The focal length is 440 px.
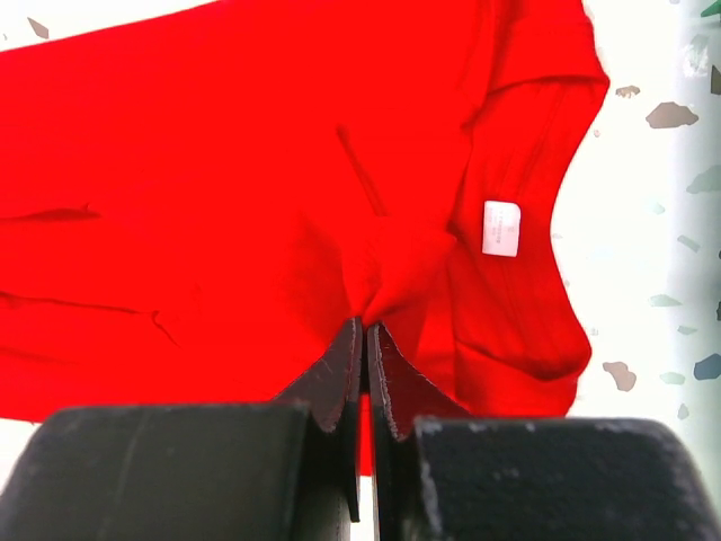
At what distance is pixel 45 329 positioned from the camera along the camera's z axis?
0.307 meters

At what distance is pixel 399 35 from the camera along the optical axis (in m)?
0.214

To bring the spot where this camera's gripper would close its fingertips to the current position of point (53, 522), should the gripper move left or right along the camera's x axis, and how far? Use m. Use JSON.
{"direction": "left", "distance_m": 0.019}

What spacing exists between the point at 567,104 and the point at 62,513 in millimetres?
231

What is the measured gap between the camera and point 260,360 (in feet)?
0.897

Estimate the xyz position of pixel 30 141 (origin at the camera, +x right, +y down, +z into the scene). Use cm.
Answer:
(-21.5, -8.7, 27.8)

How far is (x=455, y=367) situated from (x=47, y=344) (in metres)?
0.282

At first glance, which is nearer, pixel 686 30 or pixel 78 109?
pixel 686 30

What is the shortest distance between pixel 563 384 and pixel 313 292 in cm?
14.2

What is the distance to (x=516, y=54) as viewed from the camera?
20.5 cm

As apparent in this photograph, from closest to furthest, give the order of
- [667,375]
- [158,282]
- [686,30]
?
1. [686,30]
2. [667,375]
3. [158,282]

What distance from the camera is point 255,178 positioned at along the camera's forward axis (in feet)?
0.818

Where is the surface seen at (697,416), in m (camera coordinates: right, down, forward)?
(0.168, 0.071, 0.224)

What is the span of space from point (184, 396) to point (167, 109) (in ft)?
0.594

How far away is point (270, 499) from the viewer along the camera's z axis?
30 millimetres

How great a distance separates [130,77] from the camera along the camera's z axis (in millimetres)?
256

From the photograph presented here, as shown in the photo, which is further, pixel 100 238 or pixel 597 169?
pixel 100 238

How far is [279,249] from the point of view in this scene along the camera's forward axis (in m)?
0.253

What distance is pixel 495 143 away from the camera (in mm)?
217

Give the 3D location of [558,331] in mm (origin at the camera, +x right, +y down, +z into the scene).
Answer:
(96, 28, 224)

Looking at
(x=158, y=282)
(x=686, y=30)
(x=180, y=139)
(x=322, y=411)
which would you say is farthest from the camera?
(x=158, y=282)

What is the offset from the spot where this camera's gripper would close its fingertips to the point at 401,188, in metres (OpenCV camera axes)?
(0.018, -0.063, 0.078)

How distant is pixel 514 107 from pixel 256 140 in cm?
13.7

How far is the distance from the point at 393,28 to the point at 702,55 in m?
0.139

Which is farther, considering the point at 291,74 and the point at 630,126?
the point at 291,74

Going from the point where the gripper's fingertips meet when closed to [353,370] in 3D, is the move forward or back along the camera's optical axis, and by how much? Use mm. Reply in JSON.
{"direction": "back", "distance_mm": 50}

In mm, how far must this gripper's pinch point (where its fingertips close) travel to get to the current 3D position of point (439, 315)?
97
